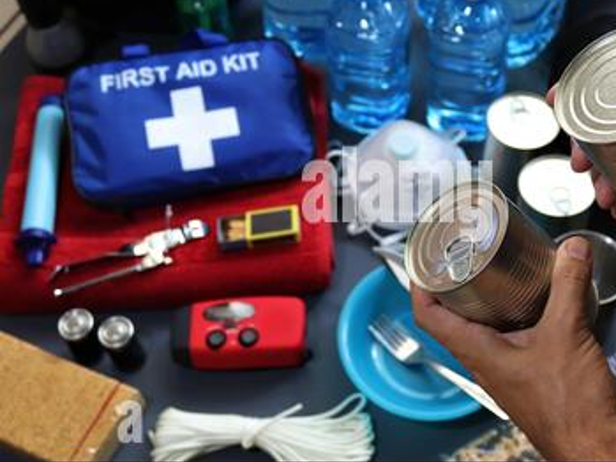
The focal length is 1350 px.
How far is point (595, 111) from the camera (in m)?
0.987
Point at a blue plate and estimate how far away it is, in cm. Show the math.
Pixel: (385, 367)
Edges: (350, 293), (442, 420)
Span in pixels = sqrt((442 - 350)**2 + (420 - 293)**2) = 157 px
Physical span ~ 14.4 cm
Distance = focal length * physical span / span in pixels = 1350 * 14.4 / 157 = 123.8 cm
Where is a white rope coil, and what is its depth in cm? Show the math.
Pixel: (269, 434)
Edges: (149, 436), (373, 432)
Span in pixels = sqrt((373 - 149)**2 + (436 - 432)**2) = 224 px
Physical span ~ 19.8 cm
Distance = focal length * physical span / span in pixels = 1350 * 19.8 / 224 = 119.3 cm
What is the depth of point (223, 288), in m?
1.280
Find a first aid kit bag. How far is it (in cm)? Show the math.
Pixel: (187, 120)
Edges: (71, 141), (306, 101)
Span in pixels = sqrt((306 - 71)**2 + (141 - 101)**2) = 238 px
Physical span ~ 23.4 cm
Distance = focal length * physical span / span in pixels = 1350 * 23.4 / 238 = 132.7 cm
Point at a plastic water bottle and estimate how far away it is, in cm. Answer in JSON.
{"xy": [466, 55], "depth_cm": 139.3}
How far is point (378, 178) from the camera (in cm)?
133.1
